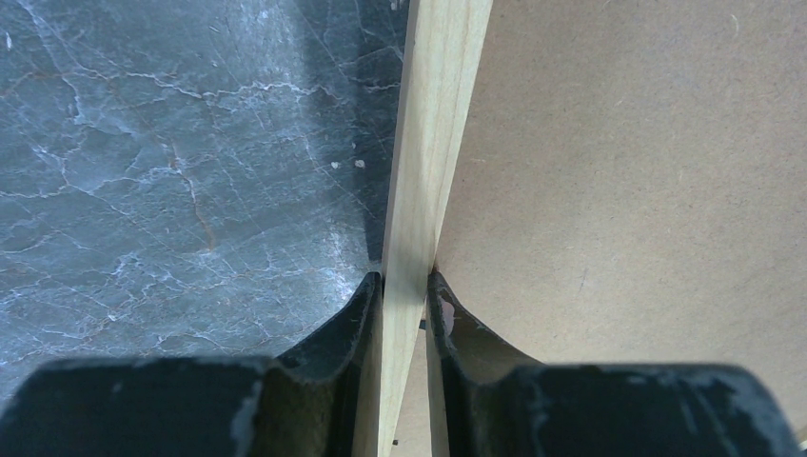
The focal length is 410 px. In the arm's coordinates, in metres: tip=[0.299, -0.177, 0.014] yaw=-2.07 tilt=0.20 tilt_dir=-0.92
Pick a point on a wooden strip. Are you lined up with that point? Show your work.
Wooden strip: pixel (446, 28)
Going straight down, the gripper lands at: (404, 281)
Error right in the picture ≈ 0.011 m
Error up in the picture ≈ 0.085 m
Picture right, in the arm's axes = (cos(yaw), sin(yaw)) = (cos(-2.07), sin(-2.07)) = (-0.479, -0.878)
Picture up, in the arm's axes = (-sin(yaw), cos(yaw)) = (0.878, -0.479)
Move = error right × picture right + error up × picture up = 0.011 × (-0.479, -0.878) + 0.085 × (0.878, -0.479) = (0.069, -0.050) m
Target = tip + move = (0.299, -0.177) + (0.069, -0.050) = (0.368, -0.227) m
Distance to move = √(0.069² + (-0.050)²) = 0.085 m
Lined up (within 0.02 m)? 0.085 ≥ 0.02, so no
